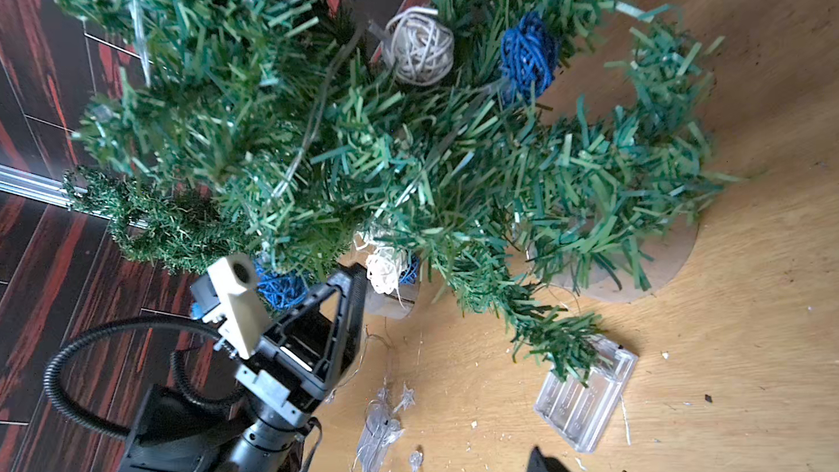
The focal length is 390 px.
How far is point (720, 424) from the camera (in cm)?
22.6
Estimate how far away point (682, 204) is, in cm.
16.2
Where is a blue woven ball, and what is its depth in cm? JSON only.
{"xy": [528, 46], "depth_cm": 15.6}
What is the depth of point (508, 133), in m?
0.159
